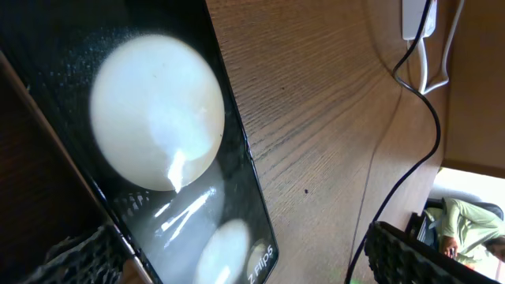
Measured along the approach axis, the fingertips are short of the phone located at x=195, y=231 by 0.01 m.
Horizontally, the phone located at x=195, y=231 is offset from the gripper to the left.
